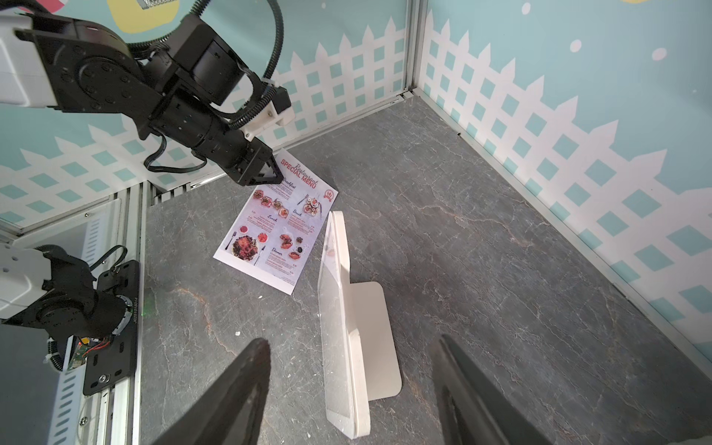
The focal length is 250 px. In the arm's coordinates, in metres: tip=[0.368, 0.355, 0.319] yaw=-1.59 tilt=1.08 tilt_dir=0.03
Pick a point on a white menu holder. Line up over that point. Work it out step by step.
White menu holder: at (362, 371)
Spot straight below the gripper: (361, 378)
Error right in the picture ≈ 0.001 m
Error up in the picture ≈ 0.004 m
Picture right, in the arm's axes = (cos(yaw), sin(yaw)) = (cos(-1.59), sin(-1.59)) = (-0.019, -1.000)
Picture up, in the arm's axes = (-sin(yaw), cos(yaw)) = (1.000, -0.019)
Move = error right × picture right + error up × picture up = 0.001 × (-0.019, -1.000) + 0.004 × (1.000, -0.019) = (0.004, -0.001) m
Goal = tip + move = (0.368, 0.355) + (0.004, -0.001) = (0.372, 0.354) m
Distance to move = √(0.004² + (-0.001)²) = 0.004 m
Lined up already (within 0.02 m)? 0.004 < 0.02, so yes
